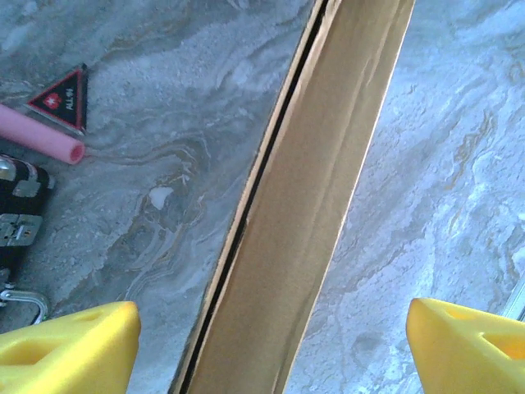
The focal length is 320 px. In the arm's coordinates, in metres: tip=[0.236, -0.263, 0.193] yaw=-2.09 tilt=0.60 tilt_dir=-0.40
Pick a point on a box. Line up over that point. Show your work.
Box: at (304, 213)
Going straight down, the gripper lands at: (277, 300)
Gap right in the image ≈ 0.011 m
Gap up in the image ≈ 0.033 m
Image right, in the arm's axes = (cos(yaw), sin(yaw)) = (cos(-2.09), sin(-2.09)) = (-0.496, -0.868)
Image up, in the arm's axes = (-sin(yaw), cos(yaw)) = (0.868, -0.496)
Move = gap right * image right + gap up * image up = 0.011 * (-0.496, -0.868) + 0.033 * (0.868, -0.496) = (0.023, -0.026) m
Goal = tip + move = (0.236, -0.263) + (0.023, -0.026) = (0.259, -0.289) m
Length of the move = sqrt(0.023^2 + (-0.026)^2) = 0.035 m
Lined up to begin with (within 0.02 m)? 0.035 >= 0.02, so no
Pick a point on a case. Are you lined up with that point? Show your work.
Case: at (16, 217)
Going straight down, the gripper lands at: (277, 300)
Gap right in the image ≈ -0.213 m
Gap up in the image ≈ 0.043 m
Image right, in the arm's axes = (cos(yaw), sin(yaw)) = (cos(-2.09), sin(-2.09)) = (-0.496, -0.868)
Image up, in the arm's axes = (-sin(yaw), cos(yaw)) = (0.868, -0.496)
Move = gap right * image right + gap up * image up = -0.213 * (-0.496, -0.868) + 0.043 * (0.868, -0.496) = (0.143, 0.164) m
Goal = tip + move = (0.236, -0.263) + (0.143, 0.164) = (0.379, -0.099) m
Length of the move = sqrt(0.143^2 + 0.164^2) = 0.218 m
Lined up (within 0.02 m)? 0.218 >= 0.02, so no
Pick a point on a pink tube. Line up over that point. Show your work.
Pink tube: at (42, 141)
Going straight down, the gripper lands at: (277, 300)
Gap right in the image ≈ -0.209 m
Gap up in the image ≈ 0.109 m
Image right, in the arm's axes = (cos(yaw), sin(yaw)) = (cos(-2.09), sin(-2.09)) = (-0.496, -0.868)
Image up, in the arm's axes = (-sin(yaw), cos(yaw)) = (0.868, -0.496)
Move = gap right * image right + gap up * image up = -0.209 * (-0.496, -0.868) + 0.109 * (0.868, -0.496) = (0.198, 0.127) m
Goal = tip + move = (0.236, -0.263) + (0.198, 0.127) = (0.434, -0.136) m
Length of the move = sqrt(0.198^2 + 0.127^2) = 0.235 m
Lined up to begin with (within 0.02 m)? 0.235 >= 0.02, so no
